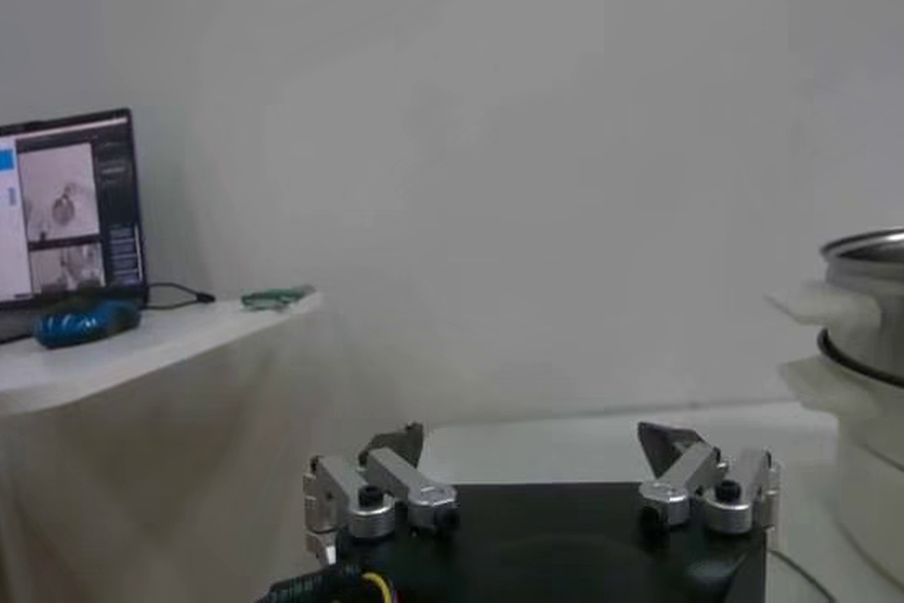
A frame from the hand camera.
Is the handle at x=824, y=389's width under 0.07m?
A. Yes B. No
Answer: A. Yes
